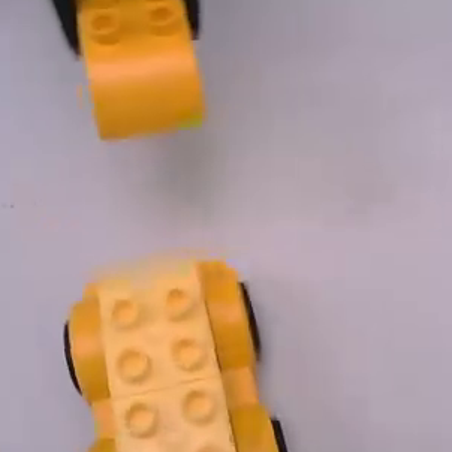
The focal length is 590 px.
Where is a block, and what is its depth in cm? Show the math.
Position in the image: (139, 57)
Edges: (84, 62), (192, 42)
Size in pixels = √((192 − 84)² + (62 − 42)²) = 110 px
Physical size ≈ 3.1 cm
Distance = focal length × physical size ÷ size in pixels = 590 × 3.1 ÷ 110 = 16.6 cm
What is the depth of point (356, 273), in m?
0.226
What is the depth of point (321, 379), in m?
0.207
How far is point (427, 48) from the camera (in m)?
0.282
